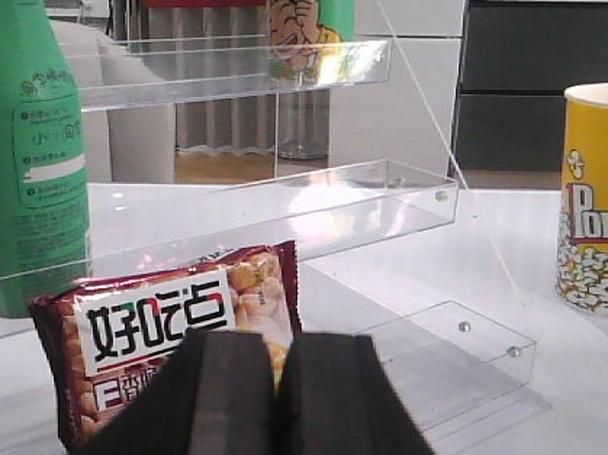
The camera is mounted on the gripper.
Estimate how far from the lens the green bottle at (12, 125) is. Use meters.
Along the camera's viewing axis, the green bottle at (12, 125) is 0.327 m out.
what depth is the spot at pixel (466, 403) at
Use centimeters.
The spot at pixel (466, 403) appears at a camera distance of 47.8 cm.
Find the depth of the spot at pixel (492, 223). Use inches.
The estimated depth of the spot at pixel (492, 223) from the camera is 32.3 in.
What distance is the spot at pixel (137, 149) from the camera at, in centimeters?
The z-distance from the camera to the spot at pixel (137, 149) is 168.8 cm.
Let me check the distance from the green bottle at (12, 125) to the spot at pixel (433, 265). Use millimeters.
Going straight from the green bottle at (12, 125) to the spot at pixel (433, 265) covers 462 mm.
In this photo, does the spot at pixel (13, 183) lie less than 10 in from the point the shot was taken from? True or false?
false
